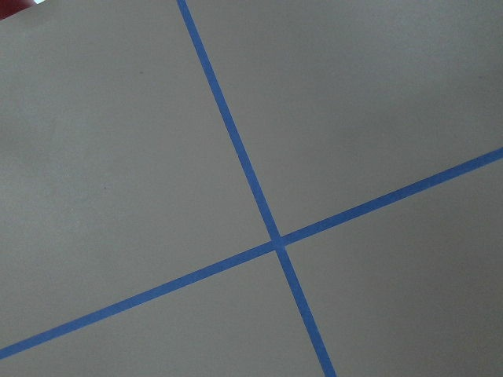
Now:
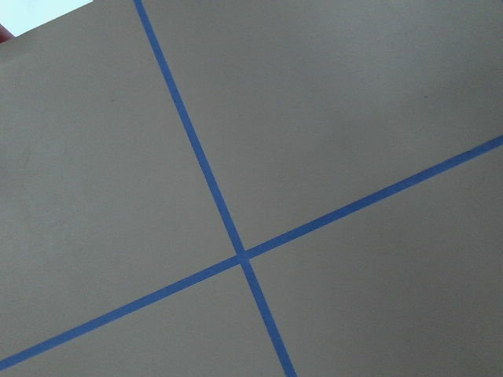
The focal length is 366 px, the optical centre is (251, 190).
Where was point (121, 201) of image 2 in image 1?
[150, 179]
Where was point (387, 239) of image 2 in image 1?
[434, 231]
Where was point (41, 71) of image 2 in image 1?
[67, 39]
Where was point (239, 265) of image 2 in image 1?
[274, 252]
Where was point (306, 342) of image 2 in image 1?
[343, 334]
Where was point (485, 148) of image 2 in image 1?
out of view
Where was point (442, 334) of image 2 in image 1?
[490, 333]
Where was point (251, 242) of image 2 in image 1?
[286, 228]
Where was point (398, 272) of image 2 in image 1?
[444, 265]
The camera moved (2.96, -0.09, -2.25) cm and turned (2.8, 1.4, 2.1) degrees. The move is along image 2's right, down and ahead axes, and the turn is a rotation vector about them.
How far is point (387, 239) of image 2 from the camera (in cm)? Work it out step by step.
In image 1: (434, 231)
Lens distortion: small
Without the rotation = (434, 231) rotated by (-2.8, -1.4, -2.1) degrees = (426, 242)
Parallax in x = 426 - 387 = 39 px
Pixels from centre = 426 - 251 = 175 px
Depth = (focal length * move right - pixels from centre * move ahead) / parallax = (366 * 2.96 - 175 * (-2.25)) / 39 = (1083.36 - (-393.75)) / 39 = 1477.11 / 39 = 37.9 cm
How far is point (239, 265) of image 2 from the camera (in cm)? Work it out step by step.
In image 1: (274, 252)
Lens distortion: small
Without the rotation = (274, 252) rotated by (-2.8, -1.4, -2.1) degrees = (268, 270)
Parallax in x = 268 - 239 = 29 px
Pixels from centre = 268 - 251 = 17 px
Depth = (focal length * move right - pixels from centre * move ahead) / parallax = (366 * 2.96 - 17 * (-2.25)) / 29 = (1083.36 - (-38.25)) / 29 = 1121.61 / 29 = 38.7 cm
